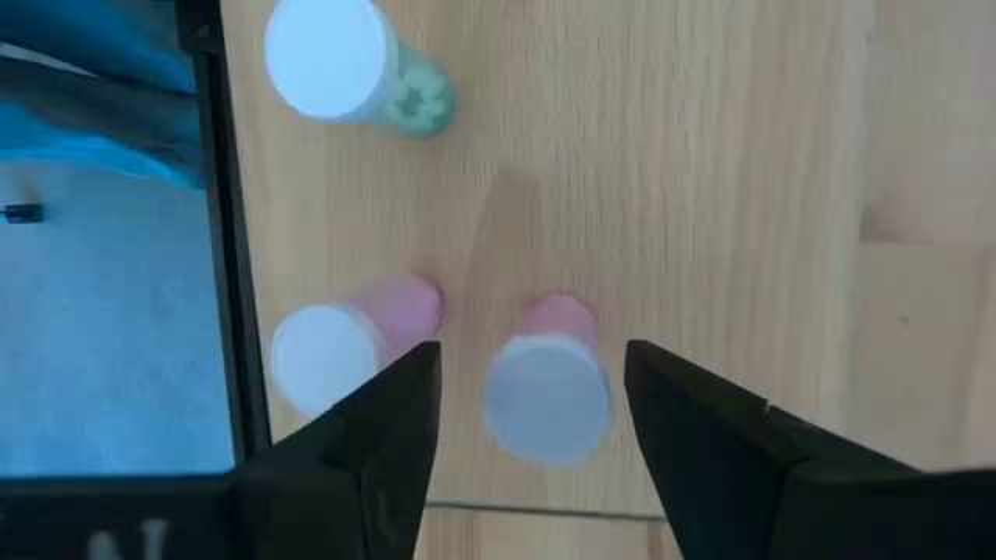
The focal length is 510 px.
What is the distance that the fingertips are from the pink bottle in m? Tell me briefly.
Approximately 0.008 m.

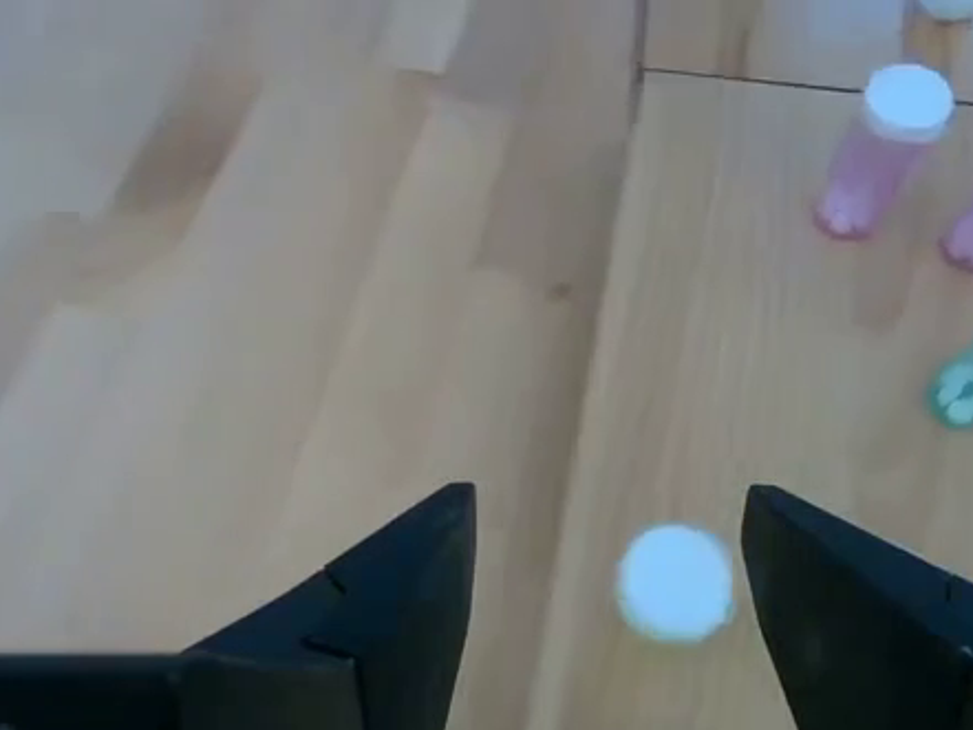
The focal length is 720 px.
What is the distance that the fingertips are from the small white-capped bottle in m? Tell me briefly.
Approximately 0.066 m.

